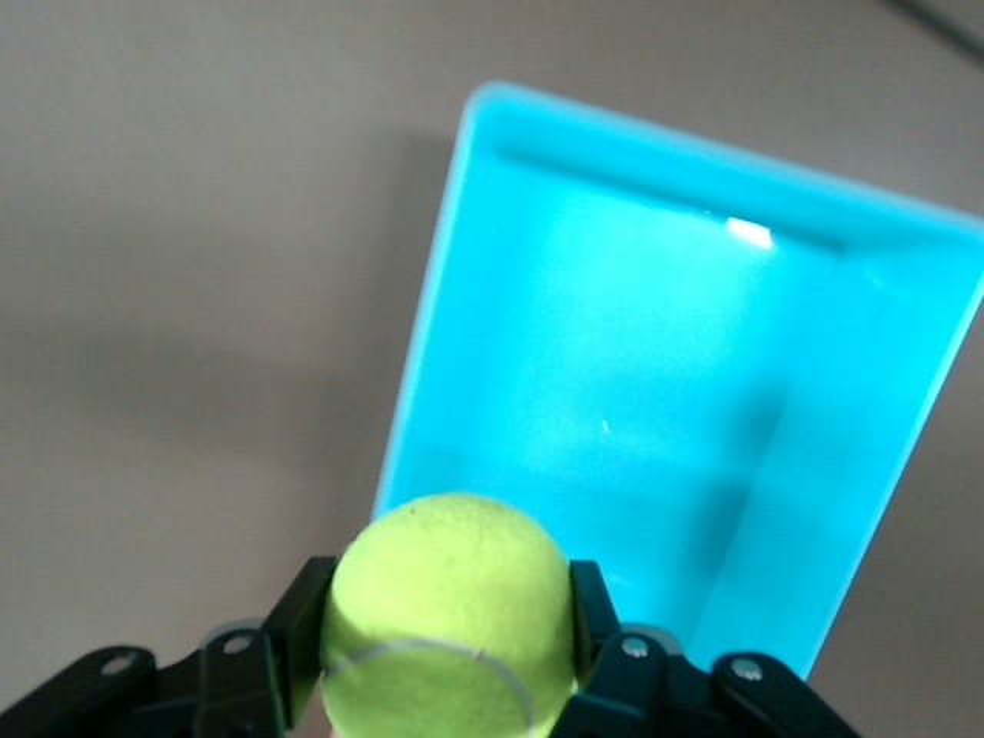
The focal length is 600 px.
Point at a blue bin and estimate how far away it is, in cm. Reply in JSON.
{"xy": [684, 345], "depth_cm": 38.0}
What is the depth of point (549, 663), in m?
0.127
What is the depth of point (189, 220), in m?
0.357
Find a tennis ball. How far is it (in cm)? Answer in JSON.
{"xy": [449, 629], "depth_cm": 12.2}
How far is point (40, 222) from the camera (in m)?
0.357
